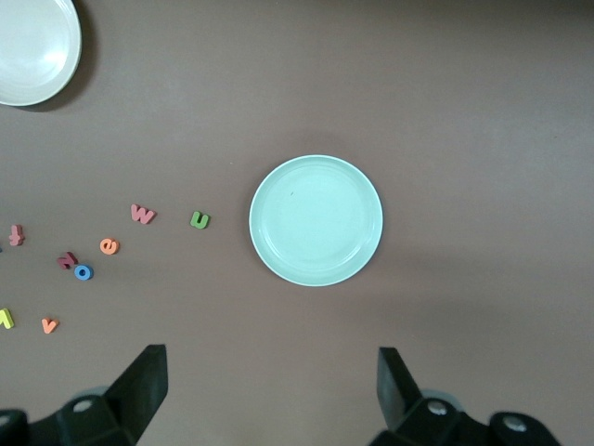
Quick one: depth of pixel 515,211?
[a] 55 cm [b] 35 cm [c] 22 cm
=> [a] 55 cm
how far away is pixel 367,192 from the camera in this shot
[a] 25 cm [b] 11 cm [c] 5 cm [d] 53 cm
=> [d] 53 cm
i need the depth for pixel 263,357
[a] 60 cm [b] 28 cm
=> [a] 60 cm
